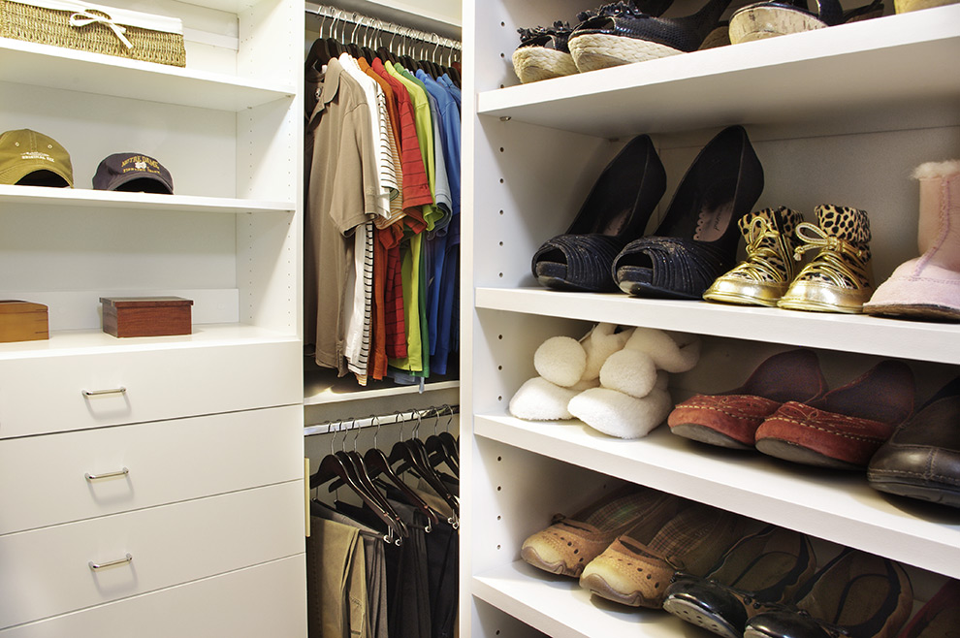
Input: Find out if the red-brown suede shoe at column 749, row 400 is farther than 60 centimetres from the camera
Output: yes
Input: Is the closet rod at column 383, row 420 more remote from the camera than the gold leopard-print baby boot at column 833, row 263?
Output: yes
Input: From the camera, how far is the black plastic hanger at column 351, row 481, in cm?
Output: 188.1 centimetres
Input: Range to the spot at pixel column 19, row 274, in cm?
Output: 178.9 centimetres
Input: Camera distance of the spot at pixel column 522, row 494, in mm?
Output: 1237 millimetres
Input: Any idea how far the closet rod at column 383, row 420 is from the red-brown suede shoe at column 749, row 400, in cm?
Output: 114.8 centimetres
